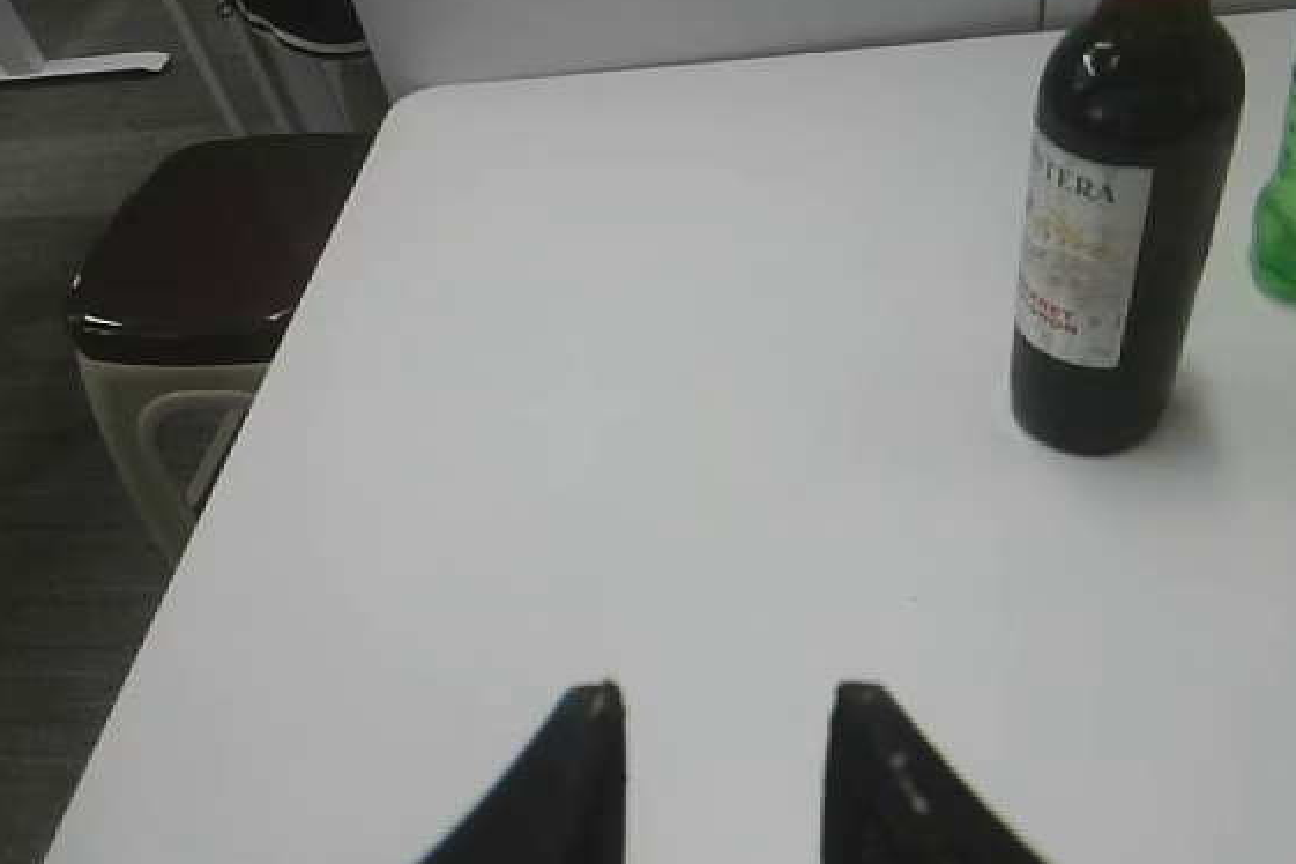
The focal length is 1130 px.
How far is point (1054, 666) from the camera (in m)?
0.398
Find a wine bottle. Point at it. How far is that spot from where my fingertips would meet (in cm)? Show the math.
Where the fingertips would meet: at (724, 772), depth ≈ 12.0 cm
Wine bottle: at (1144, 84), depth ≈ 34.9 cm
Ahead = object depth - fingertip depth = 34.9 - 12.0 = 22.9 cm
Right of the fingertips ≈ 13.2 cm
Down from the fingertips ≈ -14.9 cm
Total distance = sqrt(ahead^2 + right^2 + down^2) = sqrt(22.9^2 + 13.2^2 + (-14.9)^2) = 30.3 cm
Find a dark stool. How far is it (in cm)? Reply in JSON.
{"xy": [190, 287], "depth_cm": 96.1}
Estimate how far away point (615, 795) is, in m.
0.106
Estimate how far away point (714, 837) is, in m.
0.370
